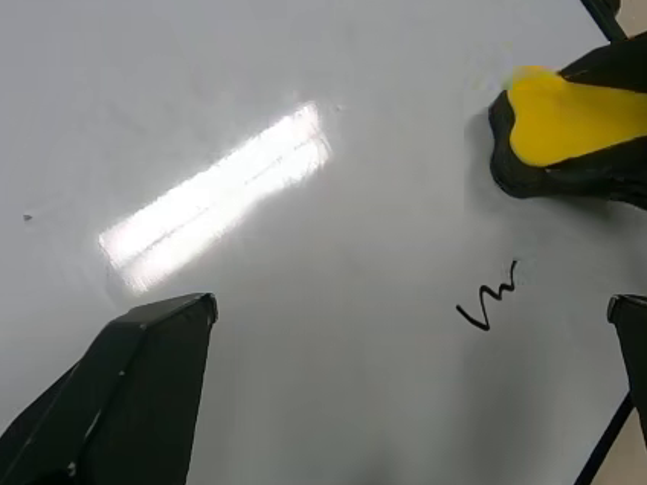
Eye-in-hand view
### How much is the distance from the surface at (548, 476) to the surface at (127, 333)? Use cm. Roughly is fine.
They're about 12 cm apart.

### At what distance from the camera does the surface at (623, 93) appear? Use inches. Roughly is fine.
Roughly 7 in.

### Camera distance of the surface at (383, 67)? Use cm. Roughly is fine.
Estimated at 18 cm.

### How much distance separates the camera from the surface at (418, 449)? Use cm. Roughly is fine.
14 cm.

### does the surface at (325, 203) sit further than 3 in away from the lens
yes

